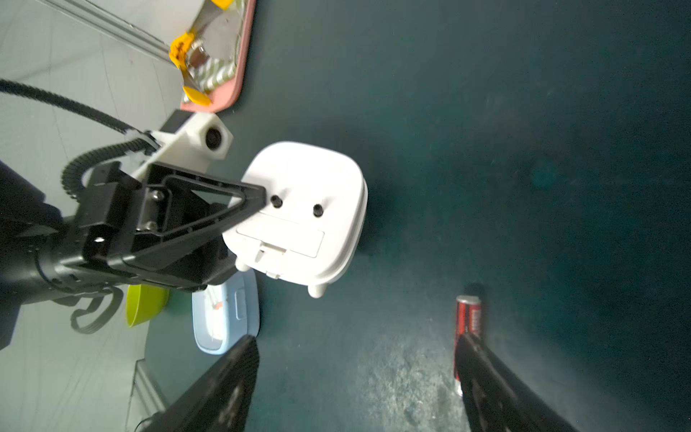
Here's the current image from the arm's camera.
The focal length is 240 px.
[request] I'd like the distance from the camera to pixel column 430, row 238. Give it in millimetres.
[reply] 169 mm.
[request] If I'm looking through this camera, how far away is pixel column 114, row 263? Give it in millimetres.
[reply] 137 mm.
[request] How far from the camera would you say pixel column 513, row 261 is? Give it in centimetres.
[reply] 13.9 cm.
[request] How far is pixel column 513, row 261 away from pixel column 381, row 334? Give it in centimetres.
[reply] 10.0 cm.
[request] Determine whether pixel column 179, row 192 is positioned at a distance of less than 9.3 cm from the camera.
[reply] No.
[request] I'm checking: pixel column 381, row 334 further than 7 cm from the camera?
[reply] Yes.
